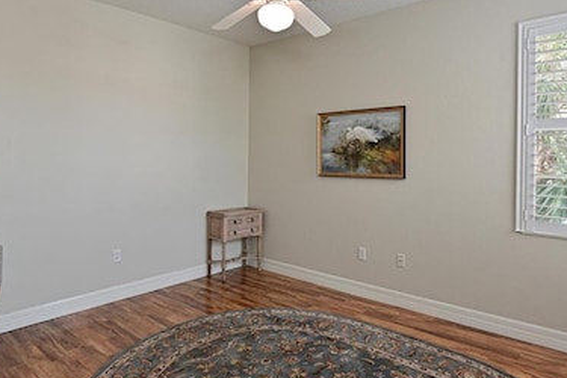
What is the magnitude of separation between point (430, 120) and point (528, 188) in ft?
3.14

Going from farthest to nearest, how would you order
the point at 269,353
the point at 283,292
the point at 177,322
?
1. the point at 283,292
2. the point at 177,322
3. the point at 269,353

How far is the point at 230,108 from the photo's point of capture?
15.9ft

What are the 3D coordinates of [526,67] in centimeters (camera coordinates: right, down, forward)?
(185, -93, 292)

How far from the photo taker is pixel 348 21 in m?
3.94

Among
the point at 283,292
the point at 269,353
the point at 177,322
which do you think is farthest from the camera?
the point at 283,292

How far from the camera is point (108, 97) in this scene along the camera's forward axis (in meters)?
3.73

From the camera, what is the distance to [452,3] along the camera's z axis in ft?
10.7

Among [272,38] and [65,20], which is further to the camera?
[272,38]

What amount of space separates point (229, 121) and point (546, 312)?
144 inches

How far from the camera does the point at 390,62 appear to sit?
369cm

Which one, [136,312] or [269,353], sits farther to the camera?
[136,312]

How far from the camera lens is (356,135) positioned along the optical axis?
4.00 meters

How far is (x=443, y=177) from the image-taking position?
3428 mm

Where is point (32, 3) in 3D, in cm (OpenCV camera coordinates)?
(-204, -152, 319)

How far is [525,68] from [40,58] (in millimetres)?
3879

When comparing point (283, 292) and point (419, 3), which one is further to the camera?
point (283, 292)

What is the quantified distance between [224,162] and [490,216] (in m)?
2.95

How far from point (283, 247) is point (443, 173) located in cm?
208

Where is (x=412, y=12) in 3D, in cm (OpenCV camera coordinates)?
(118, -161, 350)

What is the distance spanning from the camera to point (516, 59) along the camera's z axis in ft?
9.74

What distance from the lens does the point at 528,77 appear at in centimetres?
293

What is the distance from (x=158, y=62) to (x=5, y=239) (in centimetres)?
211
